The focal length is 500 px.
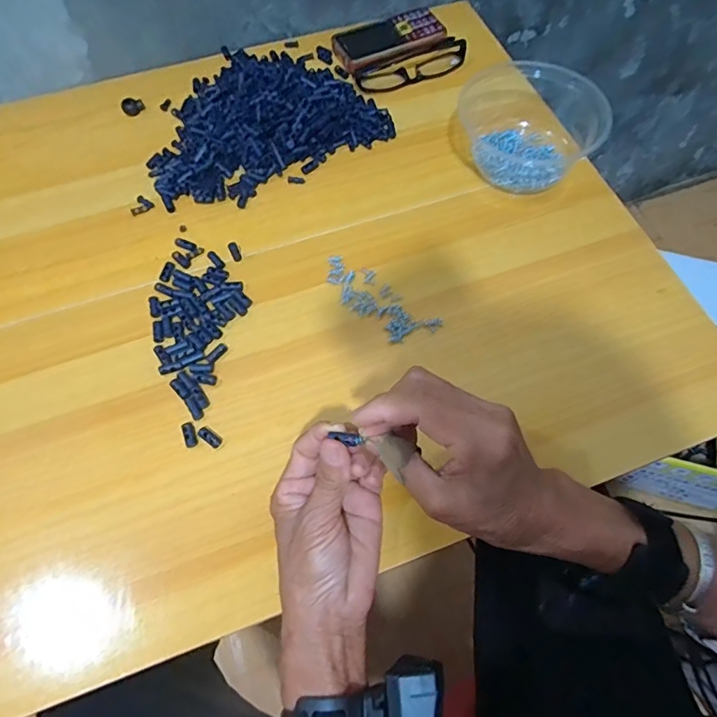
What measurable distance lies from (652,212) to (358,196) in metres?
0.890

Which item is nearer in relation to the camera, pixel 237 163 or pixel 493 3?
pixel 237 163

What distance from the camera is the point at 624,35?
74.5cm

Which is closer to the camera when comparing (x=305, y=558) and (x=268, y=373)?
(x=305, y=558)

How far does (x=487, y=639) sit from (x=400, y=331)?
0.292m

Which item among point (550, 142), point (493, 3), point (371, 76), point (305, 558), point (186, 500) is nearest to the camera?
point (305, 558)

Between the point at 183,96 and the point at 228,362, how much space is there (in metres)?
0.341

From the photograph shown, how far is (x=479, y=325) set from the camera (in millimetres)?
421

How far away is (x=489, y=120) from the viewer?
500mm

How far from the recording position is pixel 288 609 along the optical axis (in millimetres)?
291

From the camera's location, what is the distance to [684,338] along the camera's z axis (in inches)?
16.00

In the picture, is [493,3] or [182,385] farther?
[493,3]

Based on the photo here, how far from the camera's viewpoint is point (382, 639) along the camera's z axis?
72.8 centimetres

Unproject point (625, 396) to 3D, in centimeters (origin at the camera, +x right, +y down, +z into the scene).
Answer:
(21.6, 3.2, 38.9)

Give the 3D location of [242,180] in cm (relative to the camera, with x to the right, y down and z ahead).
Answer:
(-11.3, -17.4, 50.4)

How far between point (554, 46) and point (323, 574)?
0.788m

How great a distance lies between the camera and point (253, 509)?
356mm

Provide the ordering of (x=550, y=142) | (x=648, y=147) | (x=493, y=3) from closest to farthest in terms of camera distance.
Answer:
(x=550, y=142) < (x=493, y=3) < (x=648, y=147)

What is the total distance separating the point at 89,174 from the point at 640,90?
2.797 feet

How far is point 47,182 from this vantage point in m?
0.526

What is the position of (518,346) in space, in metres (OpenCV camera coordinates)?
(0.135, -0.009, 0.410)

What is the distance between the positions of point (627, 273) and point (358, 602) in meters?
0.351

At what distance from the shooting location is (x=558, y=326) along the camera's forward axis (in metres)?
0.415
